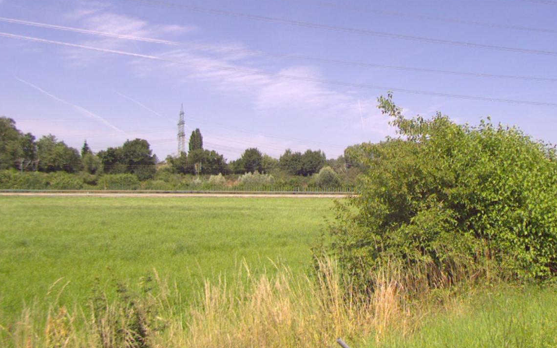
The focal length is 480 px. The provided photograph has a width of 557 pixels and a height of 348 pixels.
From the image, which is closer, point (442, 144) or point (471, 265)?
point (471, 265)

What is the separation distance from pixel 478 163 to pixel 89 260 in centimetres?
1435

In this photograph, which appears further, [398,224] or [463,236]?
[398,224]

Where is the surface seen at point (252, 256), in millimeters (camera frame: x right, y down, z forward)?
(-1066, 3288, 20074)

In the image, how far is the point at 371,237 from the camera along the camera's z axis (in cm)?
817

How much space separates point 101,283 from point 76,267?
319cm

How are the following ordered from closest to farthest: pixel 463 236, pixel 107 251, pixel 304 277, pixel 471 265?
pixel 463 236
pixel 471 265
pixel 304 277
pixel 107 251

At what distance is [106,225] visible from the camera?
32.1m

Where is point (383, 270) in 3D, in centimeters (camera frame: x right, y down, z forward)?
(177, 156, 799)

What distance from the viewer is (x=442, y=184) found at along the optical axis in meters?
8.48

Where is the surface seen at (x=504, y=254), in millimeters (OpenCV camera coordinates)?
(4046, 1377, 8381)

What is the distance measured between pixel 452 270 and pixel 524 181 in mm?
2635

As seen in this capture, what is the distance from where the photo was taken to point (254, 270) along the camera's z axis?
16.3m

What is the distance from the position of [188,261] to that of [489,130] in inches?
463

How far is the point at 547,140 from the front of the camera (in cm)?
1152

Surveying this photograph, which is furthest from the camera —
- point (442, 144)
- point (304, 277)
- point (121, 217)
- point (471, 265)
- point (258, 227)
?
point (121, 217)

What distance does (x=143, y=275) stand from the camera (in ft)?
49.5

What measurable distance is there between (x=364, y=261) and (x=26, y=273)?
457 inches

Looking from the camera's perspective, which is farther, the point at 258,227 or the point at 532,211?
the point at 258,227

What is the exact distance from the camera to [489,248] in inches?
332

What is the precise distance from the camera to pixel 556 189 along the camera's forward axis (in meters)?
10.3

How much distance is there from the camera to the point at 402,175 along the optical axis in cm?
869

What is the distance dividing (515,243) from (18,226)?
28435mm
